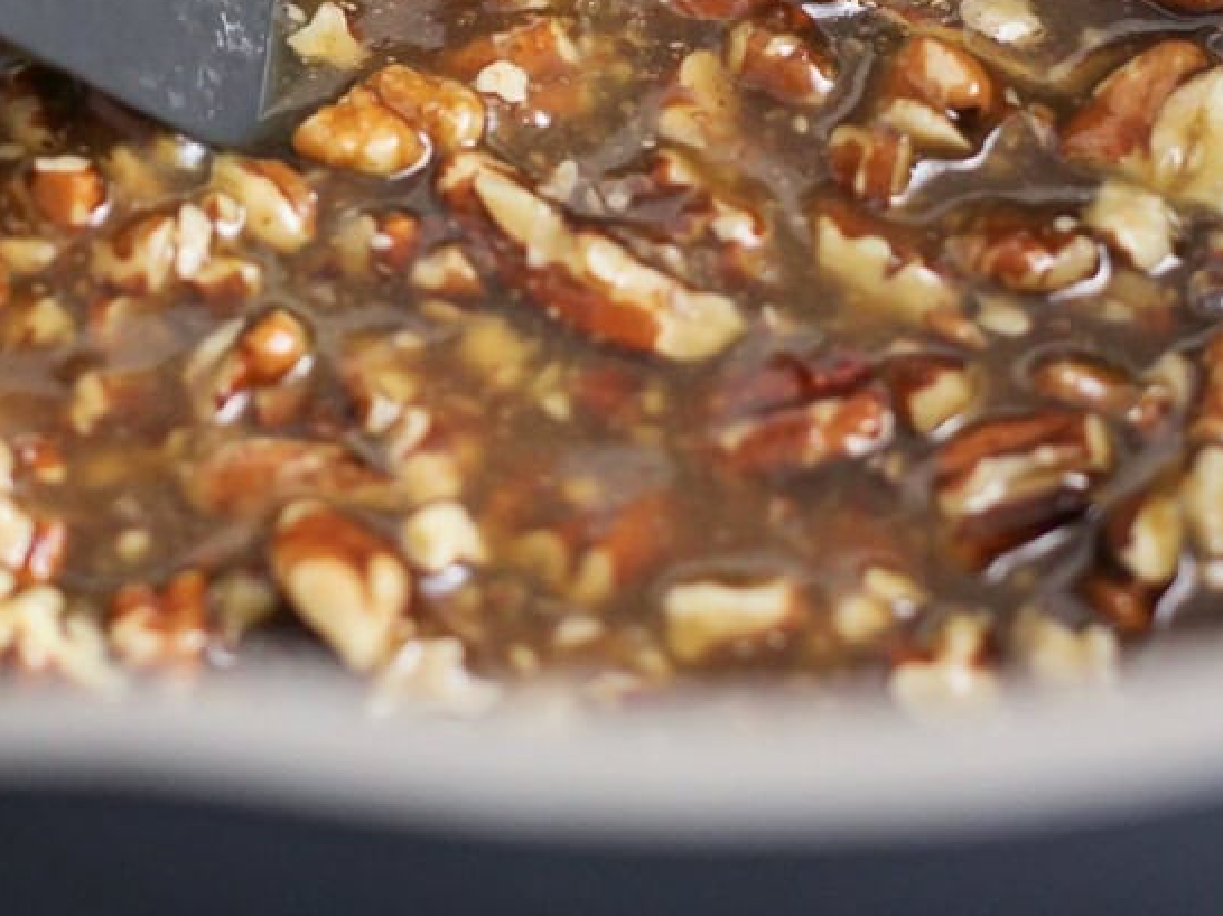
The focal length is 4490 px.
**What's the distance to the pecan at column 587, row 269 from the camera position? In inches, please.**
12.9in

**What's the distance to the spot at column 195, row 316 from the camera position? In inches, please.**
13.0in

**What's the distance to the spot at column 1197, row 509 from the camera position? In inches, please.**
12.4in

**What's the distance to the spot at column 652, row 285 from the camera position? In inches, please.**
12.8in

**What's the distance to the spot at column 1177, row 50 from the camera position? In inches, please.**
13.4in

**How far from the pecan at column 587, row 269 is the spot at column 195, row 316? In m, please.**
0.029m

